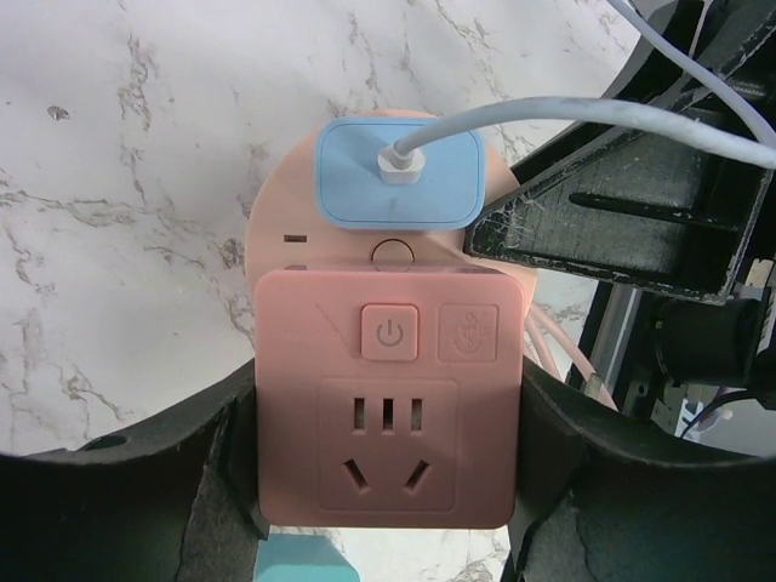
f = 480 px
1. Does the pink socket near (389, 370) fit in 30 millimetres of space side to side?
No.
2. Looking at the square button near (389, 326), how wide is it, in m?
My estimate is 0.012 metres.
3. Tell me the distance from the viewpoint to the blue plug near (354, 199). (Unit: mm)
The depth is 118 millimetres.
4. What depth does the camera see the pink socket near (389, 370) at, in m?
Roughly 0.103 metres.
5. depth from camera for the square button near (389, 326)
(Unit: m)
Roughly 0.101 metres.
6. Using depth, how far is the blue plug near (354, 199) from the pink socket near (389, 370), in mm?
Estimated: 44 millimetres.
